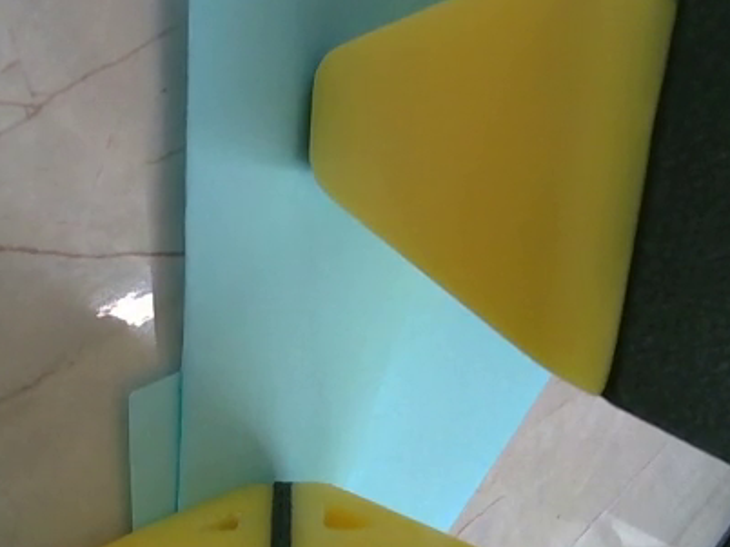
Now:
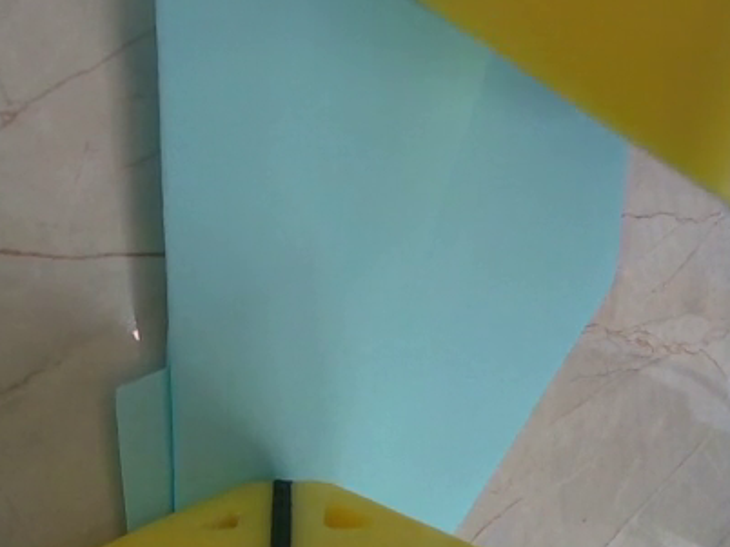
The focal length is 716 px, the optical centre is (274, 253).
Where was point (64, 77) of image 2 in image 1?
[90, 69]
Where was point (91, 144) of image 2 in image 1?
[114, 140]
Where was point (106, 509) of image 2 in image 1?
[110, 511]
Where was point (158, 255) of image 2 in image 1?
[178, 255]
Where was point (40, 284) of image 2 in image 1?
[56, 283]
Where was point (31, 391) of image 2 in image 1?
[42, 393]
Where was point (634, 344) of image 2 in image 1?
hidden
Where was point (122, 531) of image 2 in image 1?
[125, 532]
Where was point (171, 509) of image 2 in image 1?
[174, 510]
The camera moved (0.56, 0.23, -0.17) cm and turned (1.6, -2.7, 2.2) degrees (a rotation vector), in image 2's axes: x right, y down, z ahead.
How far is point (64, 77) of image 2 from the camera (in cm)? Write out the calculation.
In image 1: (90, 69)
Lens distortion: small
Without the rotation = (90, 69) rotated by (-1.6, 2.7, -2.2) degrees = (120, 98)
Shift in x = 120 - 64 = 56 px
Pixels from centre = 120 - 274 = -154 px
Depth = (focal length × move right - pixels from centre × move ahead) / shift = (716 × 0.56 - (-154) × (-0.17)) / 56 = (400.96 - 26.18) / 56 = 374.78 / 56 = 6.7 cm
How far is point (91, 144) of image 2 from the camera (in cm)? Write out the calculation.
In image 1: (114, 140)
Lens distortion: small
Without the rotation = (114, 140) rotated by (-1.6, 2.7, -2.2) degrees = (146, 167)
Shift in x = 146 - 91 = 55 px
Pixels from centre = 146 - 274 = -128 px
Depth = (focal length × move right - pixels from centre × move ahead) / shift = (716 × 0.56 - (-128) × (-0.17)) / 55 = (400.96 - 21.76) / 55 = 379.2 / 55 = 6.9 cm
